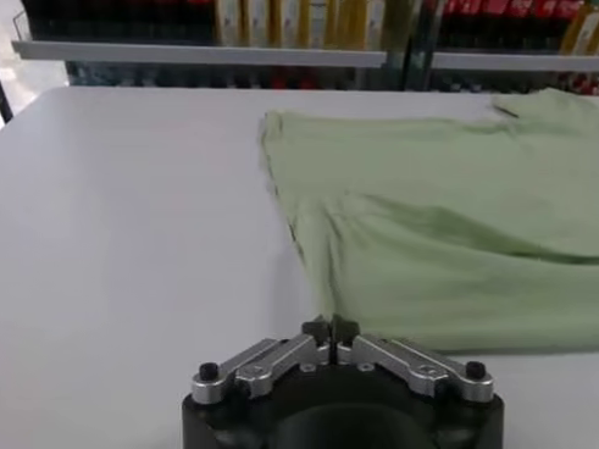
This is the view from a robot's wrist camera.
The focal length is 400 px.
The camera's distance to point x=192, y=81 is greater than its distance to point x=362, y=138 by 77.9 cm.
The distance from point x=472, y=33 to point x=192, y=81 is 80.1 cm.
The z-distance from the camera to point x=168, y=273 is 25.9 cm.
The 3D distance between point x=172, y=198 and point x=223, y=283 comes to 10.9 cm.
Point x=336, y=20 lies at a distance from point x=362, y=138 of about 71.3 cm.
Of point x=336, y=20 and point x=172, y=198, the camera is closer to point x=172, y=198.
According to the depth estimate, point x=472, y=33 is 107.6 cm from the camera.
